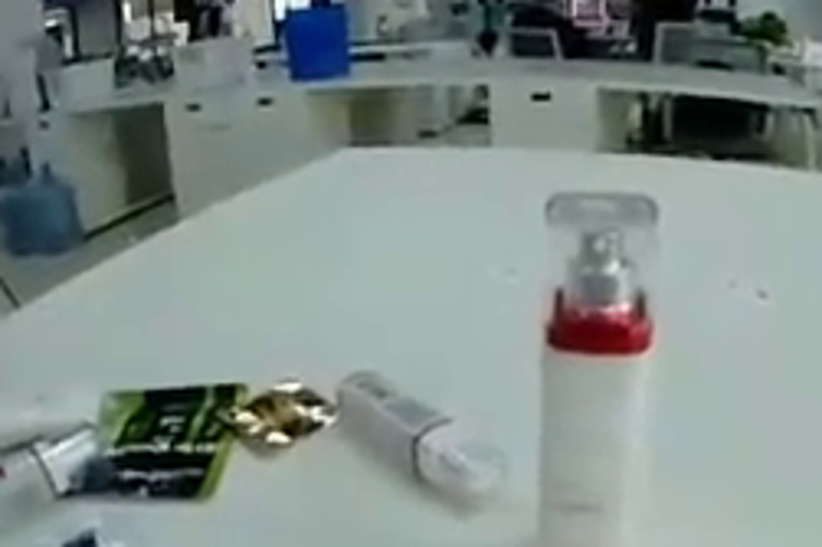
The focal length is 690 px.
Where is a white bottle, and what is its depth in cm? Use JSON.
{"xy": [597, 335], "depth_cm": 23.0}
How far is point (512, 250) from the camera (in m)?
0.682
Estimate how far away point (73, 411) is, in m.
0.402
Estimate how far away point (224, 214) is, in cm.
87.9
